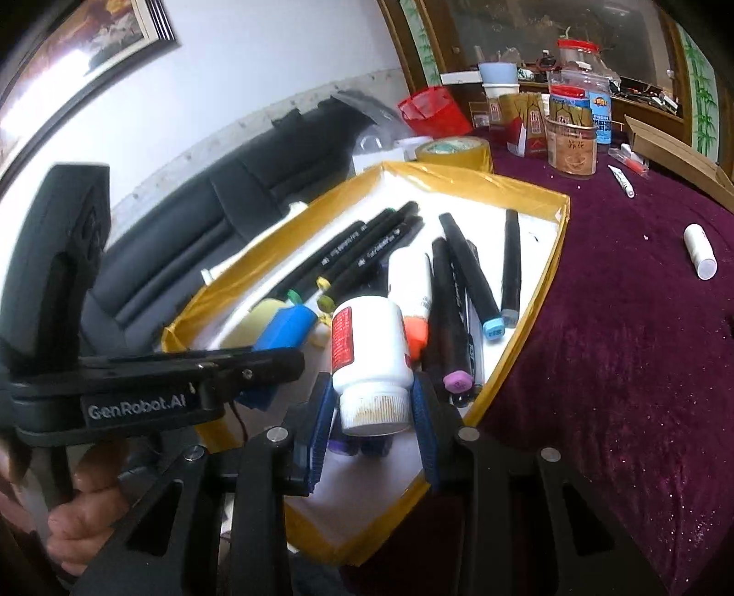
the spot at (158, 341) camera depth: 854 mm
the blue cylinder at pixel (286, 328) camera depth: 152 mm
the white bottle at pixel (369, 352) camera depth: 110 mm
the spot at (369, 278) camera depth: 213 mm
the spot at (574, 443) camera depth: 111 mm
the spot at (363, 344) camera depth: 112 mm
